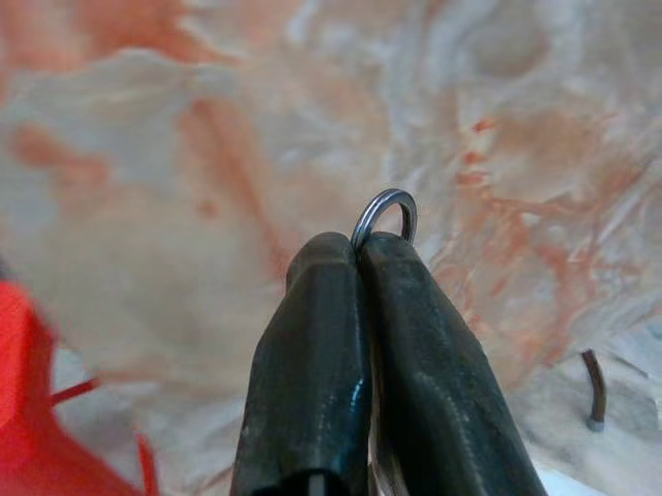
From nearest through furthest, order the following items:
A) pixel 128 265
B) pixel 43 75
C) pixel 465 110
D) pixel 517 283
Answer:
pixel 43 75 → pixel 128 265 → pixel 465 110 → pixel 517 283

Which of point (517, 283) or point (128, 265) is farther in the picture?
point (517, 283)

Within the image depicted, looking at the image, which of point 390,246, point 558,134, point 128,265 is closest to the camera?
point 390,246

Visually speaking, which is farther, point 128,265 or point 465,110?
point 465,110

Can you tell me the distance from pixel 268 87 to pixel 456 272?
0.24 metres

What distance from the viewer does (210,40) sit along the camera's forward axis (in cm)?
18.1

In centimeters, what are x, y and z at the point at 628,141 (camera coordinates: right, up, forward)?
(26.9, 8.9, 37.8)

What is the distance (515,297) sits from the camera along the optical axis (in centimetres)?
45.6

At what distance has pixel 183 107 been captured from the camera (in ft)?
0.63

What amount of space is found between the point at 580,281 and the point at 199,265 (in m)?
0.47

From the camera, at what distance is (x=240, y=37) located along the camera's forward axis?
186 millimetres

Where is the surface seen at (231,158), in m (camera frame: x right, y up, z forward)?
(-0.051, 0.042, 0.217)

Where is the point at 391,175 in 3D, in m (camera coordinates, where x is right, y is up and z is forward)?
(0.039, 0.042, 0.269)

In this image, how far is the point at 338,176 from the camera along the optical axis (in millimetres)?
251

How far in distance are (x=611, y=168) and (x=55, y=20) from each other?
0.44 metres

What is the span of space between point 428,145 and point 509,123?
0.07 m

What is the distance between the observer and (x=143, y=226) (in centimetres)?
21.8

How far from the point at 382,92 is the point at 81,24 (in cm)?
14.3

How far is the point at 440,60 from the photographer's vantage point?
0.779 feet

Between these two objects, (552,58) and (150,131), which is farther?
(552,58)

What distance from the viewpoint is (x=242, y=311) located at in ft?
0.93

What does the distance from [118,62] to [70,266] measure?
107 mm

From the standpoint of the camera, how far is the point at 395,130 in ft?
0.82
